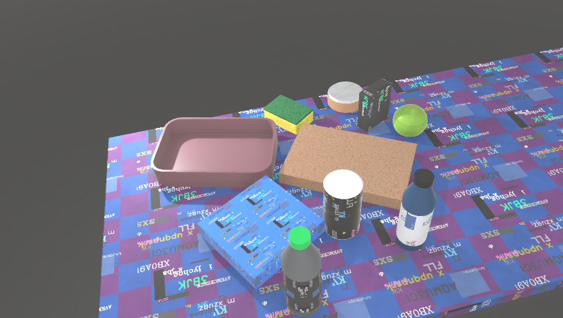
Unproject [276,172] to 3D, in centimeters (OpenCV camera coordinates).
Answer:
(-1.0, 2.8, 95.3)

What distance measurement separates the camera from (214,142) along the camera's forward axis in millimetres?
1029

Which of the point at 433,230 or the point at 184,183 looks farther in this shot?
the point at 184,183

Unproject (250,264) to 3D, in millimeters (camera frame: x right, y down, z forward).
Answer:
(-51, 176, 757)

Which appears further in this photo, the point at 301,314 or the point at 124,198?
the point at 124,198

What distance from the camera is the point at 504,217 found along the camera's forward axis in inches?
32.81

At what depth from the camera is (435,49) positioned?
8.805 ft

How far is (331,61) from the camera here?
266.4 centimetres

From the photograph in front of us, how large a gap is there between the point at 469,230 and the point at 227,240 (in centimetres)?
43.3

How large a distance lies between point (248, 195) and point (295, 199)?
3.51 inches

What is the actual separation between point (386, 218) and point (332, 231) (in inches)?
4.48

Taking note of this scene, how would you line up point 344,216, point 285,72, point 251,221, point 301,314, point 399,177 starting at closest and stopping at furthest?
point 301,314, point 344,216, point 251,221, point 399,177, point 285,72

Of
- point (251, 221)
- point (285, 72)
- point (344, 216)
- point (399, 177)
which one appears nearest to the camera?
point (344, 216)

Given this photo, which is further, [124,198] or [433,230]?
[124,198]

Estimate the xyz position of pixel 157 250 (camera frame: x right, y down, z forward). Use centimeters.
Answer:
(-22.6, 16.8, 83.3)

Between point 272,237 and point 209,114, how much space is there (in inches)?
66.23

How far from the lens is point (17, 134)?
238.3 centimetres

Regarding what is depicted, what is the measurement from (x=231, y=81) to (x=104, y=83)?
753 mm

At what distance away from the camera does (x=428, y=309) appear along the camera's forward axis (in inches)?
28.33

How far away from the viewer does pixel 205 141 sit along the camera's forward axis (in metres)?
1.032

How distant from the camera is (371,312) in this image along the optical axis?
0.722m

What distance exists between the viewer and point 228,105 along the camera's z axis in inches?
95.84

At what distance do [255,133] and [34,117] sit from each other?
193.2 centimetres
